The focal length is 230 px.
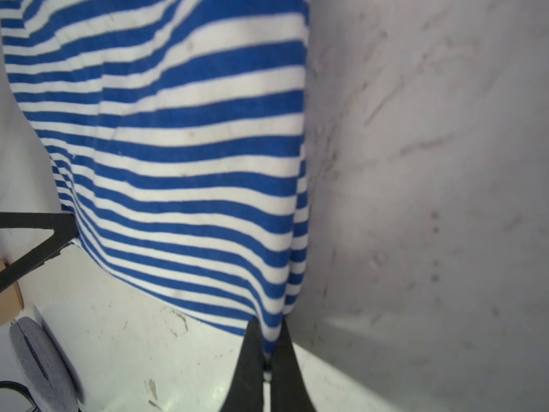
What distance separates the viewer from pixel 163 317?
0.149m

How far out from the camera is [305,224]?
0.081 meters

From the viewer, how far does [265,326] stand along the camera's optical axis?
0.081 meters

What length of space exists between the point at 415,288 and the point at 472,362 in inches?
0.91

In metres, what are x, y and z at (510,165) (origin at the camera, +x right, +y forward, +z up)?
(0.053, 0.054, 0.009)

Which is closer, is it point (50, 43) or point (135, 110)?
point (135, 110)

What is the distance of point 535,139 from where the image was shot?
2.02 inches

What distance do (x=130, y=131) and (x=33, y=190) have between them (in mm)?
236

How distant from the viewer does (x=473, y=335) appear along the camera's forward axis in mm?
66

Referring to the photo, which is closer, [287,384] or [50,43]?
[287,384]

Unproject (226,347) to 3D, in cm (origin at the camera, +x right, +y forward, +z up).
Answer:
(-2.5, 12.3, -6.9)

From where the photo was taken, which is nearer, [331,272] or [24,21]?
[331,272]

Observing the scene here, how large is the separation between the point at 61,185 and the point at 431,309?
8.89 inches

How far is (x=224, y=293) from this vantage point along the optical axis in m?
0.101

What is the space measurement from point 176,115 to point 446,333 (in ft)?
0.324

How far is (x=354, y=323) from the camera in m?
0.083

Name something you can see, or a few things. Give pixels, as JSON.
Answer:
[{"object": "striped cloth", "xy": [189, 160]}]

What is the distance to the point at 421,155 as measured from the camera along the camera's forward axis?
61 mm
